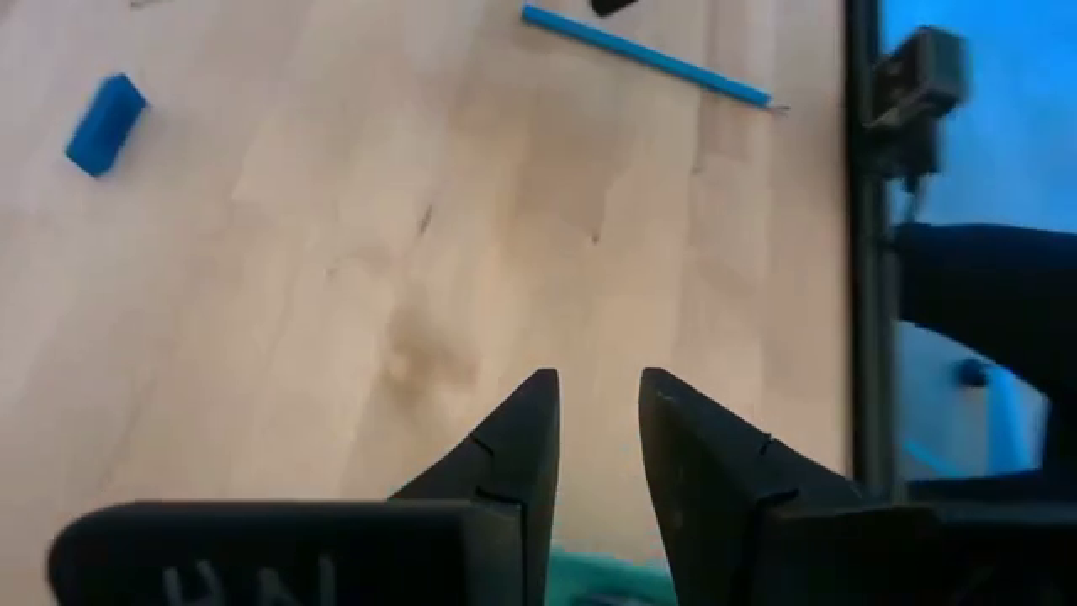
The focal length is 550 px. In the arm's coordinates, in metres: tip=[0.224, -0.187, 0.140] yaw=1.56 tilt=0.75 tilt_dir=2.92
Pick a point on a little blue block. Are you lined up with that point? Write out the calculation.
Little blue block: pixel (118, 103)
Spot straight below the gripper: (505, 472)
Error right in the picture: about -0.196 m
Error up in the picture: about 0.169 m
Picture right, in the arm's axes = (cos(yaw), sin(yaw)) = (cos(1.56), sin(1.56)) = (0.011, 1.000)
Picture up, in the arm's axes = (-sin(yaw), cos(yaw)) = (-1.000, 0.011)
Move = error right * picture right + error up * picture up = -0.196 * (0.011, 1.000) + 0.169 * (-1.000, 0.011) = (-0.171, -0.194) m
Target = tip + move = (0.224, -0.187) + (-0.171, -0.194) = (0.053, -0.381) m
Distance to move = sqrt((-0.171)^2 + (-0.194)^2) = 0.259 m
Lined up (within 0.02 m)? 0.259 >= 0.02, so no
